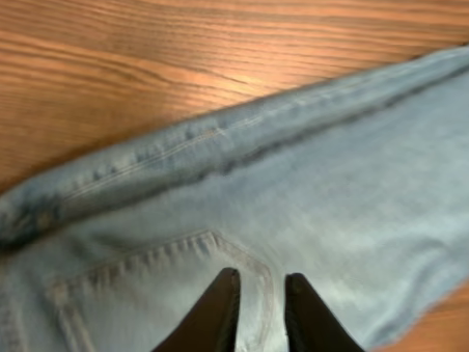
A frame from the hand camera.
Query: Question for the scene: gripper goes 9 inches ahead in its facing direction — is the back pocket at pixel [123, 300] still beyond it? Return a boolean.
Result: false
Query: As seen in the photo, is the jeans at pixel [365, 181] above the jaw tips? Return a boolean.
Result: True.
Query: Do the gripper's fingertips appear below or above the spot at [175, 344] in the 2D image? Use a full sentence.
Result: In the 2D image, the gripper's fingertips are above the spot at [175, 344].
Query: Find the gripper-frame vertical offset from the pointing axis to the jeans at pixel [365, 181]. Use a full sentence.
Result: The gripper's vertical error to the jeans at pixel [365, 181], expressed in its own frame, is 3.0 inches down.
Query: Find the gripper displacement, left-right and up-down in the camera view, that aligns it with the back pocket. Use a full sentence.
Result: You point straight at the back pocket after moving 4.4 inches left and 5.6 inches down.
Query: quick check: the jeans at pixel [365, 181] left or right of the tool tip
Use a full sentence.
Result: Relative to the gripper, the jeans are on the right.
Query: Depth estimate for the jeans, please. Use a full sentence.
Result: The distance from the camera to the jeans is 12.2 inches.
